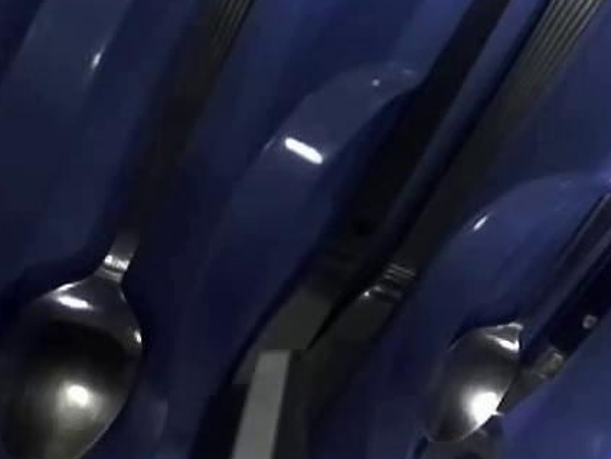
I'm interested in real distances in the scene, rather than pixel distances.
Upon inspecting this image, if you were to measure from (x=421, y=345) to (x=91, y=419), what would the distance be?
4.17 inches

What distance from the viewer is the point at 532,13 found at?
10.68 inches

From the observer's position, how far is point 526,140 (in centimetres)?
28.6

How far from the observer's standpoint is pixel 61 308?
287 mm

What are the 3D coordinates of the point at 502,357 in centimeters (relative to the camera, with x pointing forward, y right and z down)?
(32.2, 6.6, 4.2)

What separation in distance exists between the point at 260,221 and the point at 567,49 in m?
0.100

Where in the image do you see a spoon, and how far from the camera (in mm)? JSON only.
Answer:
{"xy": [67, 371], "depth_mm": 292}

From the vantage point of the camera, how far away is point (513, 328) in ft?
1.066

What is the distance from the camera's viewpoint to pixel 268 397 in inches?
5.43

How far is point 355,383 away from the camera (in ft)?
1.063

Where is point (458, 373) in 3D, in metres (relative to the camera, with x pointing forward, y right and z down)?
(0.324, 0.051, 0.048)

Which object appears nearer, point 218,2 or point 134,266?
point 218,2

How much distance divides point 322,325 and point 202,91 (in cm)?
8.3

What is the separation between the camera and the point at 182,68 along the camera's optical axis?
10.55 inches

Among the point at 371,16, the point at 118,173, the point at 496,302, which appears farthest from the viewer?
the point at 496,302

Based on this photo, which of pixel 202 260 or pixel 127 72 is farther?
pixel 202 260

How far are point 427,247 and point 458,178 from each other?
25 millimetres

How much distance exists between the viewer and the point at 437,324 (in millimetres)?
319
